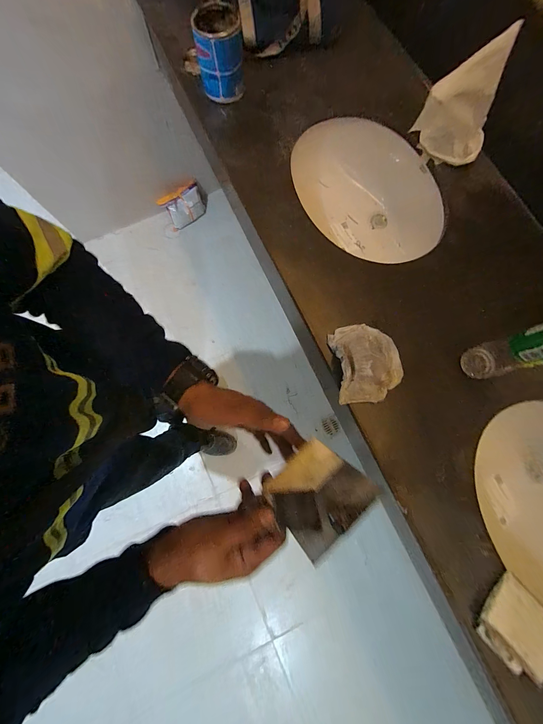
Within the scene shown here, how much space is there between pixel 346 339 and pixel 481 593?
18.82 inches

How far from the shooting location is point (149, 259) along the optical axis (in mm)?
1452

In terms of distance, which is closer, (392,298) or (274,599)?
(392,298)

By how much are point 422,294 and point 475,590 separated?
546mm

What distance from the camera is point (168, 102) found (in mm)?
1154

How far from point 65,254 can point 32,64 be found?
1288mm

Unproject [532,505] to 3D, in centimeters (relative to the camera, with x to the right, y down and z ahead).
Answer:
(62.3, 34.1, 65.5)

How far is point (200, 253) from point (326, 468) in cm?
143.8

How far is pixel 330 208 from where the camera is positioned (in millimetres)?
830

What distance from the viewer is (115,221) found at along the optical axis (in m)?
1.503

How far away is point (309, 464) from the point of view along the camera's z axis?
29.7 centimetres

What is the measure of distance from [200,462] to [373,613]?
0.960 metres

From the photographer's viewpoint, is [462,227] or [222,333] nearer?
[462,227]

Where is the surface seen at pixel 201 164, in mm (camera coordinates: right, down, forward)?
(-362, -1022, 1423)

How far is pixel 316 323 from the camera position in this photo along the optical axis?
664 mm

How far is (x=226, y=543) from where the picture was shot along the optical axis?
27.3 centimetres

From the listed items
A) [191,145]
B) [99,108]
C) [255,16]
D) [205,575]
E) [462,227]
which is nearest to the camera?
[205,575]

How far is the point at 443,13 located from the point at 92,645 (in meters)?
1.301

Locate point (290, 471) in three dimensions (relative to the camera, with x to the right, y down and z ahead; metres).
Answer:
(0.020, 0.118, 0.298)

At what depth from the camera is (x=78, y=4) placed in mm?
837

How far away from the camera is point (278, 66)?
0.710m

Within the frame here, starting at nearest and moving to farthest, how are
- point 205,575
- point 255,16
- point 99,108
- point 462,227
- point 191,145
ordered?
point 205,575
point 462,227
point 255,16
point 99,108
point 191,145

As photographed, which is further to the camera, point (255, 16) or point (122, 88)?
point (122, 88)
